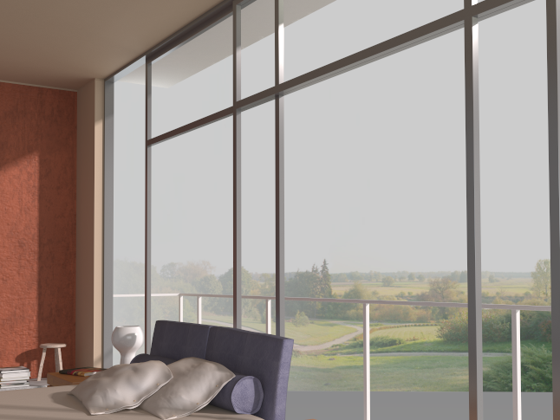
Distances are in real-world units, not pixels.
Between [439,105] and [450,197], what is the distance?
2927 millimetres

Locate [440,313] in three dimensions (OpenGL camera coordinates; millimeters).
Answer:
(4964, -3209, -23341)

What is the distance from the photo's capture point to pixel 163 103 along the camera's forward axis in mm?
25281

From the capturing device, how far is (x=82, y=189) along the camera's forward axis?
25.6 feet

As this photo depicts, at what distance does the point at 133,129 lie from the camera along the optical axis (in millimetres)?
25360

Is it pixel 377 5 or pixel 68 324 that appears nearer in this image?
pixel 68 324

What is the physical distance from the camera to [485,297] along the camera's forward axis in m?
23.2

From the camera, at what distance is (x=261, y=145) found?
80.9 ft

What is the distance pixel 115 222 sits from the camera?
82.6 ft

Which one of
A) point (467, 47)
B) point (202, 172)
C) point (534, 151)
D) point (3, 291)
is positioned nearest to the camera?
point (467, 47)

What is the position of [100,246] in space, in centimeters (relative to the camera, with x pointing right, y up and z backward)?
(-171, -35, -746)

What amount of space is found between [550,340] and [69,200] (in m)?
18.5

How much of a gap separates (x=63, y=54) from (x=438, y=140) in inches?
721

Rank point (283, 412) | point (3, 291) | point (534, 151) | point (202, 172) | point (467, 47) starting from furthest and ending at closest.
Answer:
point (202, 172) → point (534, 151) → point (3, 291) → point (283, 412) → point (467, 47)

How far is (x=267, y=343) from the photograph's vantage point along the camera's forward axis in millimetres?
3914

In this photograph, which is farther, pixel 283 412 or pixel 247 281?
pixel 247 281

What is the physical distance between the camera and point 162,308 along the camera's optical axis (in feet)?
81.1

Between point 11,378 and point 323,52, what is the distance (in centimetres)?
1915

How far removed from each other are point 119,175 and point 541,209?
1340 centimetres

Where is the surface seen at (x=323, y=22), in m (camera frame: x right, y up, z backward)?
(1.41, 5.96, -24.69)

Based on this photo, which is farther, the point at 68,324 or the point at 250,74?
the point at 250,74

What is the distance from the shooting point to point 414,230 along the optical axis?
77.7 ft

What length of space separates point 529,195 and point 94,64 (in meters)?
18.7
